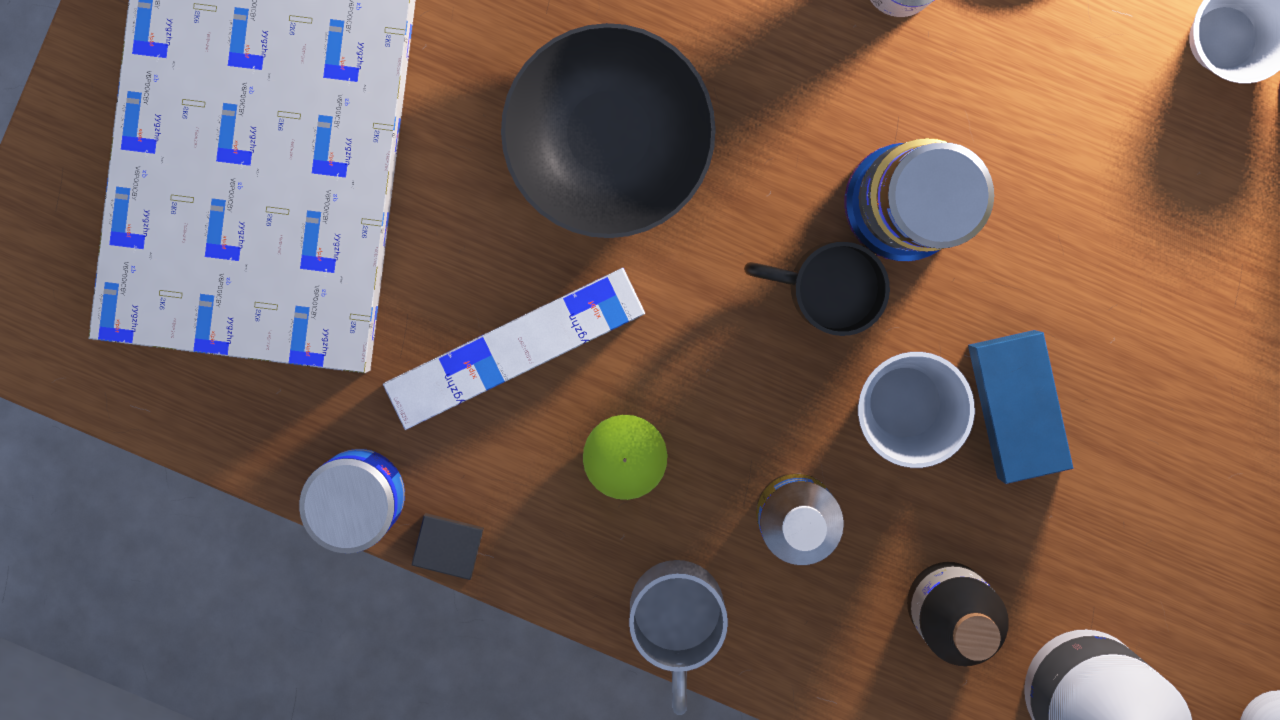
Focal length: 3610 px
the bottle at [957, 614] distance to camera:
8.0 feet
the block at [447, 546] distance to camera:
8.6 feet
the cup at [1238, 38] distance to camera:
8.6 feet
